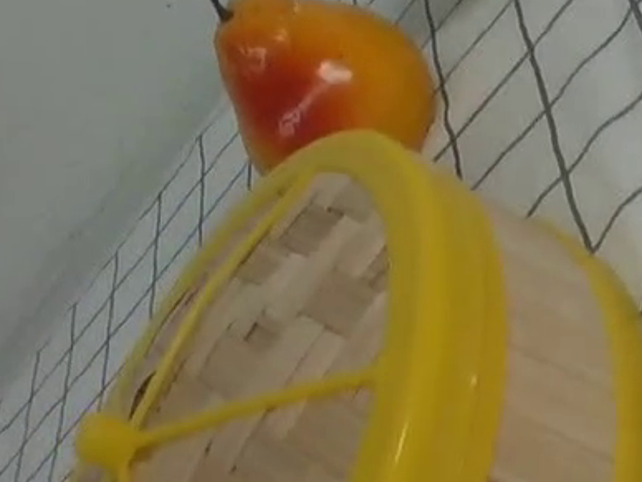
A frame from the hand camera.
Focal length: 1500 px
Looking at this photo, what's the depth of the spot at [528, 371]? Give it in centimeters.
39.0 centimeters
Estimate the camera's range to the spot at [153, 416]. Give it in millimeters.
483 millimeters
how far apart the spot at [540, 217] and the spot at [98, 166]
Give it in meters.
0.453 meters
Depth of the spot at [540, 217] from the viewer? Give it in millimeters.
499 millimeters
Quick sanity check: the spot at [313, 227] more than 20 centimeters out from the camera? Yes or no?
yes
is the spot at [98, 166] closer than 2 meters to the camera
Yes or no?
yes
